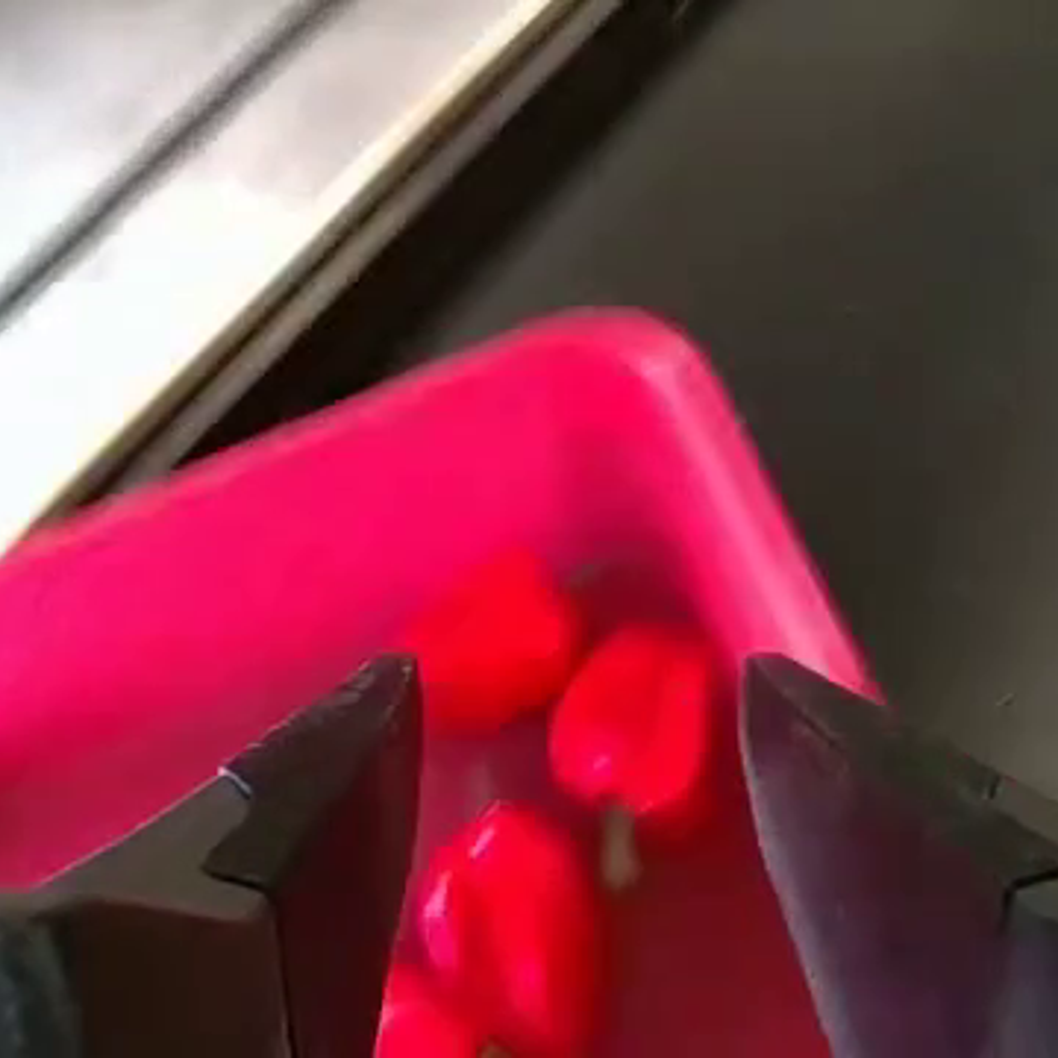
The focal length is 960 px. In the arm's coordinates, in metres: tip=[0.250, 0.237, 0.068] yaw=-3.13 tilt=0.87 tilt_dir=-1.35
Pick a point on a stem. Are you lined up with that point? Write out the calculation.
Stem: pixel (621, 865)
Where the gripper would land if lowered vertically: (651, 805)
Gap right in the image ≈ -0.007 m
Gap up in the image ≈ -0.008 m
Image right, in the arm's axes = (cos(yaw), sin(yaw)) = (cos(-3.13), sin(-3.13)) = (-1.000, -0.012)
Image up, in the arm's axes = (-sin(yaw), cos(yaw)) = (0.012, -1.000)
Move = gap right · image right + gap up · image up = -0.007 · (-1.000, -0.012) + (-0.008) · (0.012, -1.000) = (0.007, 0.008) m
Goal = tip + move = (0.250, 0.237) + (0.007, 0.008) = (0.257, 0.245) m
Length of the move = √(0.007² + 0.008²) = 0.011 m
Lined up (within 0.02 m)? 0.011 < 0.02, so yes
